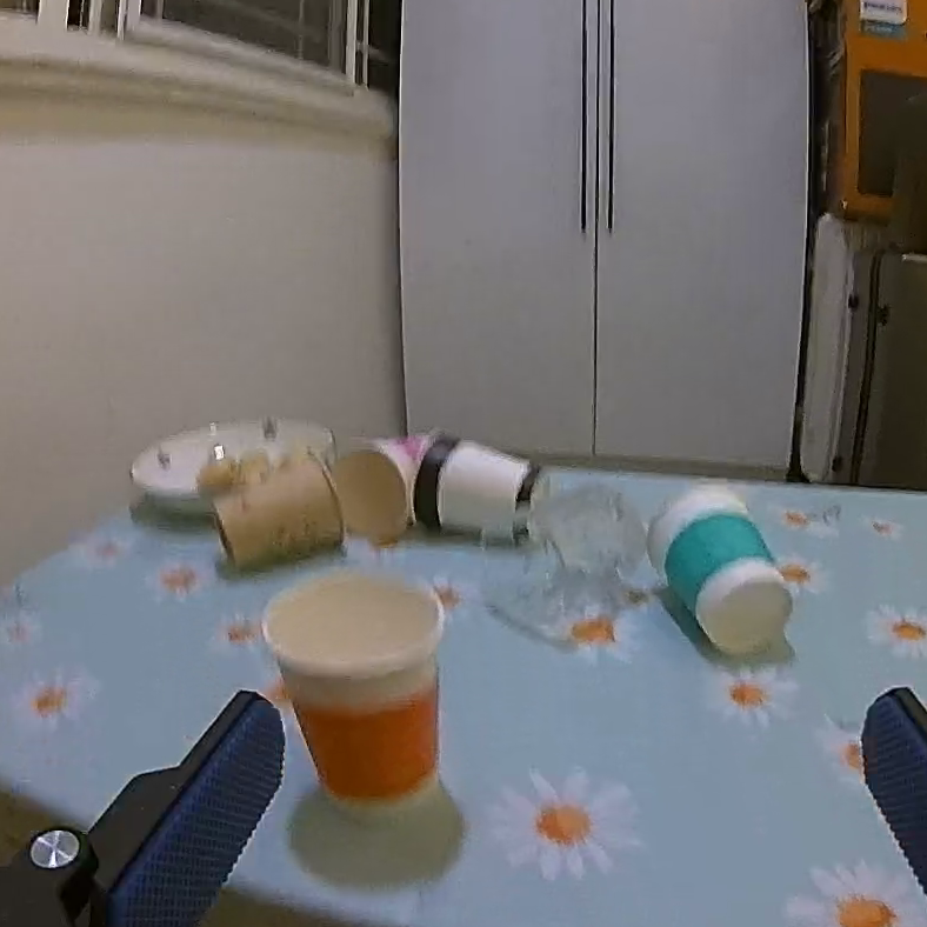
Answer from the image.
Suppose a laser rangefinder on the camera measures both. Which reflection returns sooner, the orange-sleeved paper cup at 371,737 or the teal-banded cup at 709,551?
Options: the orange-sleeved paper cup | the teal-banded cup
the orange-sleeved paper cup

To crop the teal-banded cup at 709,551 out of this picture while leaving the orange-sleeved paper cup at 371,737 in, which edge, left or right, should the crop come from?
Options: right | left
right

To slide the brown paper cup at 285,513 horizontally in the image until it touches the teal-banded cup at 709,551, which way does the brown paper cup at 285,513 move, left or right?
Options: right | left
right

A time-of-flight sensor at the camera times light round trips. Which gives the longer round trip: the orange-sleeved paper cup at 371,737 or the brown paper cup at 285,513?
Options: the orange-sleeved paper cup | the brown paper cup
the brown paper cup

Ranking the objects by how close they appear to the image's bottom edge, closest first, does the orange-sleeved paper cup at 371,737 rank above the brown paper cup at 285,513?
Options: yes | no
yes

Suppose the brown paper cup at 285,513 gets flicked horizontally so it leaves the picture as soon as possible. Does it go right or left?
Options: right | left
left

